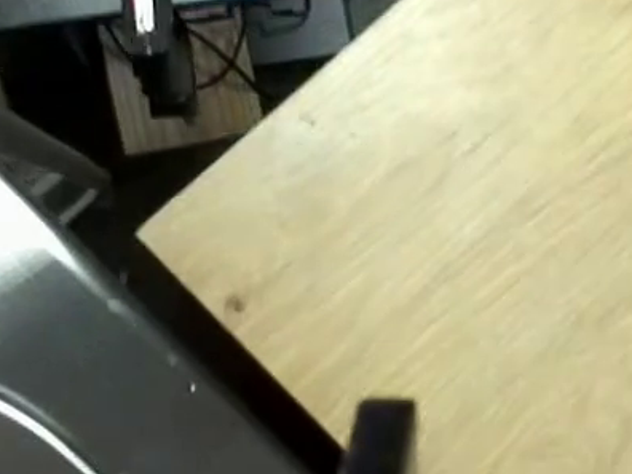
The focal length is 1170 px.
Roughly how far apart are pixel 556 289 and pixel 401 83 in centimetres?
9.4

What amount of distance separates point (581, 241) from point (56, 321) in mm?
190

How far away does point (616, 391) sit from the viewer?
431 mm

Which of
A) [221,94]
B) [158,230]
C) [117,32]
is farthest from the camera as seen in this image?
[221,94]

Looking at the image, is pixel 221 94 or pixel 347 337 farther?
pixel 221 94

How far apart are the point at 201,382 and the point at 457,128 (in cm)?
13.0

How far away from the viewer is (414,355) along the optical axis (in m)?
0.423

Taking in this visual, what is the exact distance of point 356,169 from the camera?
42.5cm

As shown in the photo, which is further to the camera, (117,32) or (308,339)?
(117,32)

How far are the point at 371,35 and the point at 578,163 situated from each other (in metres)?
0.089

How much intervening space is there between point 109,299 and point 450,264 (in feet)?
0.396

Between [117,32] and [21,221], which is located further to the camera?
[117,32]

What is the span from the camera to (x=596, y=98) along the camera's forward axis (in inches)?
17.11

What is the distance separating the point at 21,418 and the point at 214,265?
0.082 meters

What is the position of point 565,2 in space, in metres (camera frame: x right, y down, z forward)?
(0.093, -0.087, 0.435)

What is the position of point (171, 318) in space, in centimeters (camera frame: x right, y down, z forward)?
(-5.1, 3.0, 43.2)

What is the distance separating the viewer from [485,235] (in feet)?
1.405

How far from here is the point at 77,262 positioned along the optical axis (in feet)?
1.387

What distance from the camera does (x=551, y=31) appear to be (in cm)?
43.4

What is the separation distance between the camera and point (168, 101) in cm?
52.9

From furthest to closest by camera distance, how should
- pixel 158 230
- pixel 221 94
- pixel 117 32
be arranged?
pixel 221 94
pixel 117 32
pixel 158 230

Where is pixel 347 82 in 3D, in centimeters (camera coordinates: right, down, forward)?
(1.2, -5.5, 42.7)

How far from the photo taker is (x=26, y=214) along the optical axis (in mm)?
424
